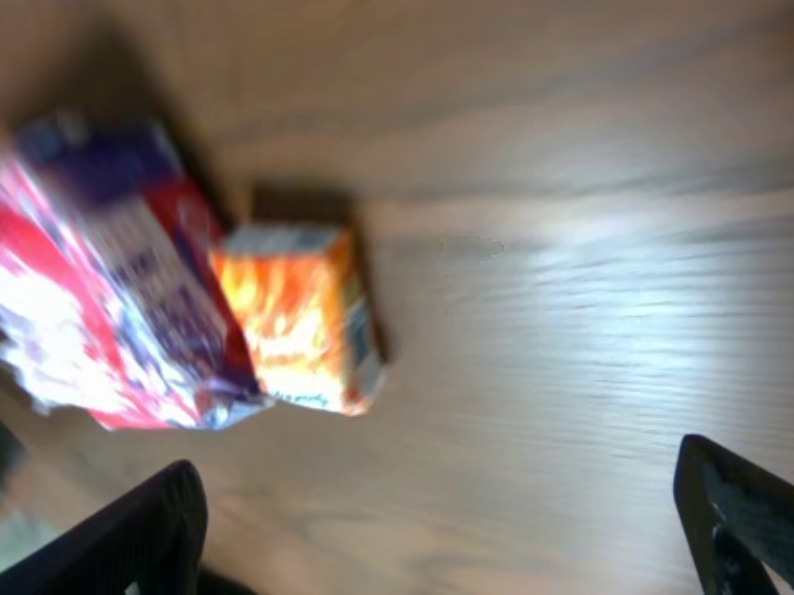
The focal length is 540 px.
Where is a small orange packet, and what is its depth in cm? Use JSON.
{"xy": [283, 265], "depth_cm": 18.7}
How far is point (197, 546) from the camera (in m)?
0.090
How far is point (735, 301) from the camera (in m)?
0.146
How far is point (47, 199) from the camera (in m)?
0.180
